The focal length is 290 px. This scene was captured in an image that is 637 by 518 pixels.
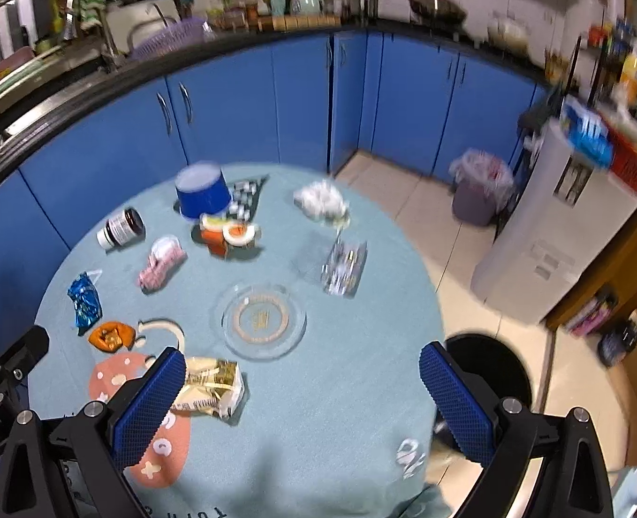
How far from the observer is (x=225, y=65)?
60.4 cm

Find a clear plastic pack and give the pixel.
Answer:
(344, 264)

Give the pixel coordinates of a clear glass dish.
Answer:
[264, 318]

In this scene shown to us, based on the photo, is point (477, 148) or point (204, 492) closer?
point (204, 492)

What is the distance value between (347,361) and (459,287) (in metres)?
0.96

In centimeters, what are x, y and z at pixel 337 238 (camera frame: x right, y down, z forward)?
(2.4, -2.7, 36.8)

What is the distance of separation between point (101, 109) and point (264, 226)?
439 mm

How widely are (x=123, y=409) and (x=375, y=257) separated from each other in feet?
1.04

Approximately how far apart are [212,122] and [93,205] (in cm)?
38.0

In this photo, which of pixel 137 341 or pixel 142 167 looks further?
pixel 142 167

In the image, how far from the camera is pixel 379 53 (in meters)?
1.14

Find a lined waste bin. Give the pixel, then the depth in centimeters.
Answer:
[478,189], 111.9 centimeters

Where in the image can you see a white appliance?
(551, 227)

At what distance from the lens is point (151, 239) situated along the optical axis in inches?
14.45

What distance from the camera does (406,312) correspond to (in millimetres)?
298

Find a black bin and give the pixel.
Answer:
(490,377)

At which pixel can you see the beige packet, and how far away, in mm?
(208, 386), 217 mm

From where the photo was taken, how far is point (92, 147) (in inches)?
16.40

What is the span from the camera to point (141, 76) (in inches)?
17.03

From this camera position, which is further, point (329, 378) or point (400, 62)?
point (400, 62)

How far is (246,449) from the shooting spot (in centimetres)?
20.5

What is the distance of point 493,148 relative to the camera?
1148 mm

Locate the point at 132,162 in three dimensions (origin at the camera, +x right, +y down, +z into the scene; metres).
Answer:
(-0.415, -0.221, 0.526)
